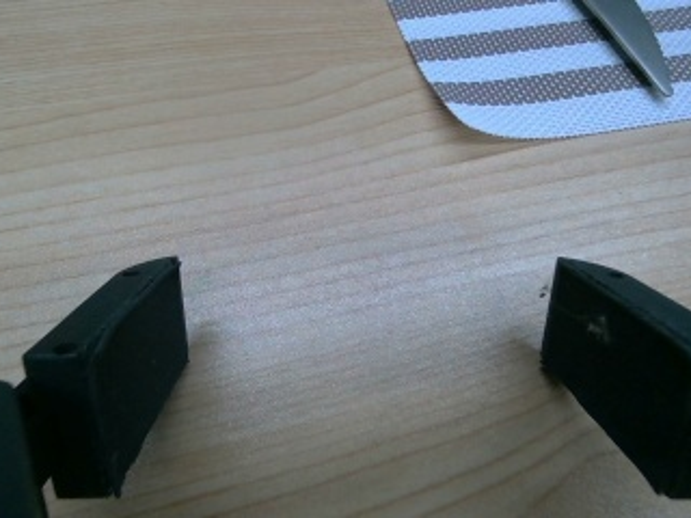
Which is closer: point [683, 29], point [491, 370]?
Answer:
point [491, 370]
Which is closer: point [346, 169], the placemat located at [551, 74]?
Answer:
point [346, 169]
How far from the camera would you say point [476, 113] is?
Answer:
approx. 13.7 cm
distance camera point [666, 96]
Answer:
approx. 14.4 cm
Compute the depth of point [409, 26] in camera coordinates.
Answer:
approx. 15.6 cm
